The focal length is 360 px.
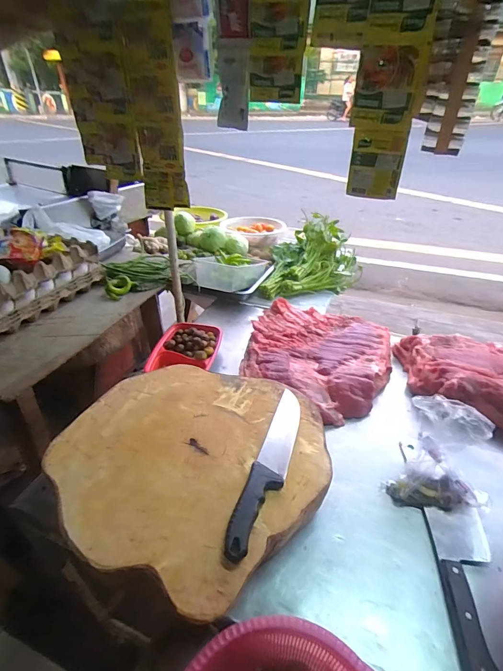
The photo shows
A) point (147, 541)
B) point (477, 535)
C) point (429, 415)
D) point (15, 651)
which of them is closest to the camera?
point (147, 541)

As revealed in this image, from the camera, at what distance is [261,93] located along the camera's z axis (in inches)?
23.69

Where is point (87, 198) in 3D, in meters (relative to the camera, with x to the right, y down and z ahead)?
(-0.551, -0.460, 1.201)

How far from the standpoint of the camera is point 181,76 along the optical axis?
621 mm

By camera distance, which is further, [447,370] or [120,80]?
[447,370]

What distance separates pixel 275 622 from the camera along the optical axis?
39.5cm

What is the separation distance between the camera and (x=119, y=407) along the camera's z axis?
0.625 m

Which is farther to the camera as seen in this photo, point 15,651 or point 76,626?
point 76,626

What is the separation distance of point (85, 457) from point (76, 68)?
726 millimetres

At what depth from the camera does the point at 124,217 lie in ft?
4.362

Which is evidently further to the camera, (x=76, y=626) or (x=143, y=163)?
(x=76, y=626)

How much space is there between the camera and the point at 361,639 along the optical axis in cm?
46.0

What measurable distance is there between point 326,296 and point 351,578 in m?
0.806

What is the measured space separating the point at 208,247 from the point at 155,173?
0.499m

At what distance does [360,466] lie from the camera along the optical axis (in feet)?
2.189

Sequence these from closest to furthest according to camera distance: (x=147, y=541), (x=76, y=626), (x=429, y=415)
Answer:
(x=147, y=541) < (x=429, y=415) < (x=76, y=626)

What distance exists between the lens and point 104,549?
17.38 inches

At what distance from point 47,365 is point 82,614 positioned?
3.216 ft

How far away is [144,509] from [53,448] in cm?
18.4

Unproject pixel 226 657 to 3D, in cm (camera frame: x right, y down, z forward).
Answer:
(-2.7, 34.8, 38.5)

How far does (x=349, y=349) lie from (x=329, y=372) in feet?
0.324

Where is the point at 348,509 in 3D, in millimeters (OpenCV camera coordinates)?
(163, 294, 602)

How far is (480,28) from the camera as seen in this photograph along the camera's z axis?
0.508 m
